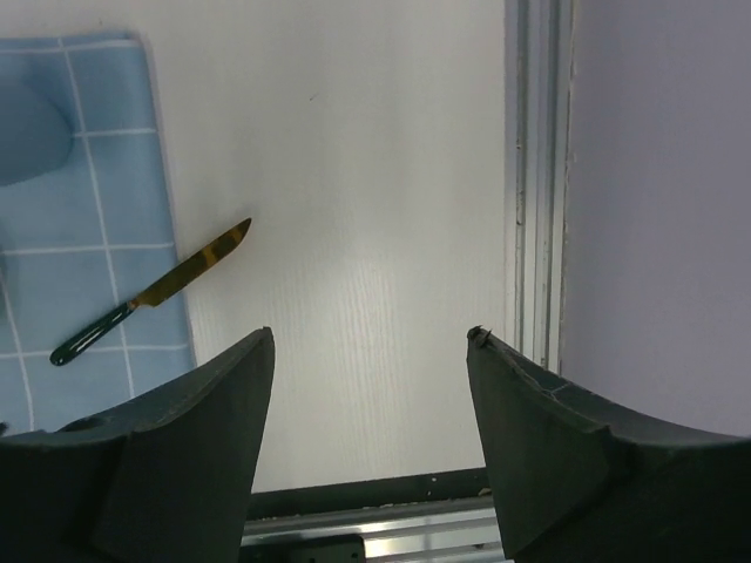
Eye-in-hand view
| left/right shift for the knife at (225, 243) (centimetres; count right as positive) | -11 |
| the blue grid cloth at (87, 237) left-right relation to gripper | left |
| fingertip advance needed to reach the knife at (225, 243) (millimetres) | 165 |
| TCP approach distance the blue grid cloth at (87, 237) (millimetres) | 163 |
